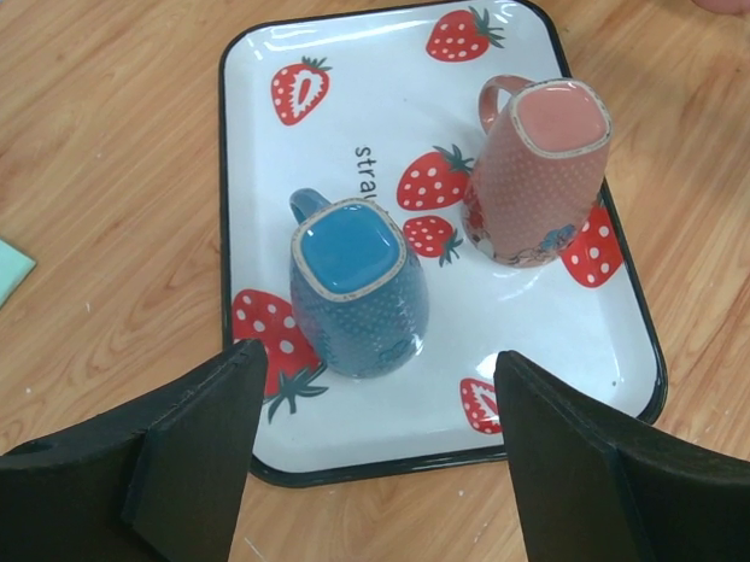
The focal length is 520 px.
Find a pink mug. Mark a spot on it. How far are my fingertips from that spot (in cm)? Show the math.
Where the fingertips would meet: at (375, 354), depth: about 14.9 cm
Pink mug: at (540, 163), depth: about 26.5 cm
Ahead = object depth - fingertip depth = 26.5 - 14.9 = 11.6 cm
Right of the fingertips: about 8.4 cm
Down from the fingertips: about -8.3 cm
Distance = sqrt(ahead^2 + right^2 + down^2) = sqrt(11.6^2 + 8.4^2 + (-8.3)^2) = 16.6 cm
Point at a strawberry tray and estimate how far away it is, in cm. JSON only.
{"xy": [349, 88], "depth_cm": 41.0}
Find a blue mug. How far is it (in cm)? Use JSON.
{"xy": [359, 297], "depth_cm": 23.8}
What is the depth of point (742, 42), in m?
0.416
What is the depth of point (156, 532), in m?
0.081
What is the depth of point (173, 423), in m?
0.088
